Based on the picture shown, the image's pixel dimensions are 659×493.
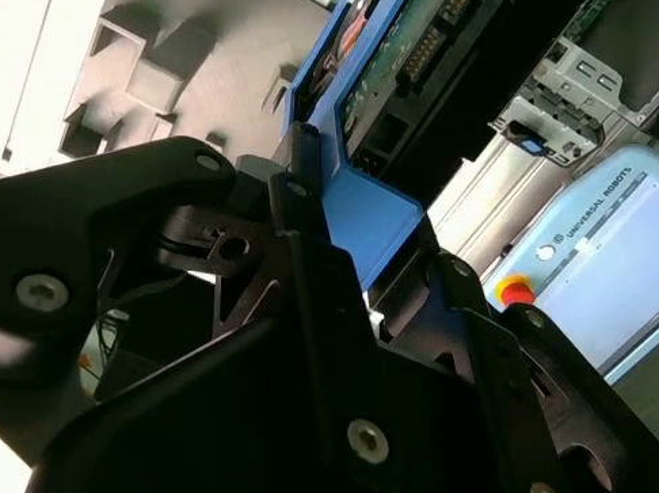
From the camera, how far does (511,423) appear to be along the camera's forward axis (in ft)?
0.28

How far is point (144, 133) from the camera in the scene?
466 mm

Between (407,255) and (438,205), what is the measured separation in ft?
1.32

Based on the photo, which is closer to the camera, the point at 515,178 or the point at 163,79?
the point at 163,79

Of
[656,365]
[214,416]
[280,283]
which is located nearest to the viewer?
[214,416]

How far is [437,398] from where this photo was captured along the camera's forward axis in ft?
0.29

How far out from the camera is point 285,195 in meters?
0.11

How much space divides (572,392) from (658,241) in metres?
0.49

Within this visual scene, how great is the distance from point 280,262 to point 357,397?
3.1 centimetres

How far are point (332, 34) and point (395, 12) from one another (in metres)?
0.09

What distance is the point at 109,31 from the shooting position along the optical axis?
40.0 centimetres

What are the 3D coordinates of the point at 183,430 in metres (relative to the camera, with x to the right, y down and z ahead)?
(-0.017, 0.022, 0.064)

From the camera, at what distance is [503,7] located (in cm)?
11.4

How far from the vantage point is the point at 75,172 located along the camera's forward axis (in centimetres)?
8.8

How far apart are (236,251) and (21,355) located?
0.05 meters

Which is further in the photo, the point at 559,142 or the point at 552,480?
the point at 559,142

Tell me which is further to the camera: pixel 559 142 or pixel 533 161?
pixel 533 161

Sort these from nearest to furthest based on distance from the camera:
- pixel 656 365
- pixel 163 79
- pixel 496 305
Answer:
pixel 163 79
pixel 496 305
pixel 656 365

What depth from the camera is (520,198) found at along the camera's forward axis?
20.71 inches

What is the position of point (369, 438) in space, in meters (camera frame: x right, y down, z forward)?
(0.005, 0.024, 0.070)

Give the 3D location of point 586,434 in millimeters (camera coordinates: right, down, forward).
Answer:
(48, 35, 104)

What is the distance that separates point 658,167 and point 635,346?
23.5 cm

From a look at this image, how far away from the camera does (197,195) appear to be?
4.03 inches
